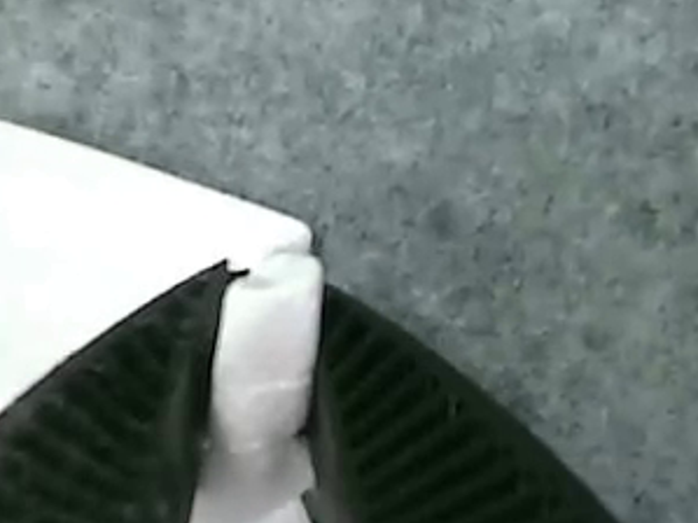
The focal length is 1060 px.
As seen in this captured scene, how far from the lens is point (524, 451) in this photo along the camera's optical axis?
0.336 feet

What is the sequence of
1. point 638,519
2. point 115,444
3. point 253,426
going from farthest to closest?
1. point 638,519
2. point 253,426
3. point 115,444

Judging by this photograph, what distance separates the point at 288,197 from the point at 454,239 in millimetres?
22

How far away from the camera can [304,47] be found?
0.431ft

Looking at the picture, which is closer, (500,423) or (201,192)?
(500,423)

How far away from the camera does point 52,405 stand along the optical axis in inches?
4.10

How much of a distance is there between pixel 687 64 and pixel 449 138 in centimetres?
3.1

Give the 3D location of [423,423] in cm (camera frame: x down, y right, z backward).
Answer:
(1.6, 0.7, -10.7)

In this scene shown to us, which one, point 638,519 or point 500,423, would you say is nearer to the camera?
point 500,423

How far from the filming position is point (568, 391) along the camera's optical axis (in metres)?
0.14

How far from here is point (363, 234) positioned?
0.14 m

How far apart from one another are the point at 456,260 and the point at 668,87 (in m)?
0.03

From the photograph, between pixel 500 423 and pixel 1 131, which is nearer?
pixel 500 423

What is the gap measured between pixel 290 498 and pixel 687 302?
0.06m

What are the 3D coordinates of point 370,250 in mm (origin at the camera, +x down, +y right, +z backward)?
(-1, 3, -136)

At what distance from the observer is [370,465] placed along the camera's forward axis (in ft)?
0.33

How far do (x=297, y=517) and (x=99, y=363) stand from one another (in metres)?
0.04

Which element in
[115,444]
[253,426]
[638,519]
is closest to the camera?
[115,444]

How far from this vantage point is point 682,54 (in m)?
0.13

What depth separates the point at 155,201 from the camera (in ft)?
0.43

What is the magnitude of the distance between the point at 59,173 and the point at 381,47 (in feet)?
0.14

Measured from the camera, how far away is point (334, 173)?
0.13 meters

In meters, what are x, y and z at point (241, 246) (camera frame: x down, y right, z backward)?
(-0.002, -0.013, -0.132)
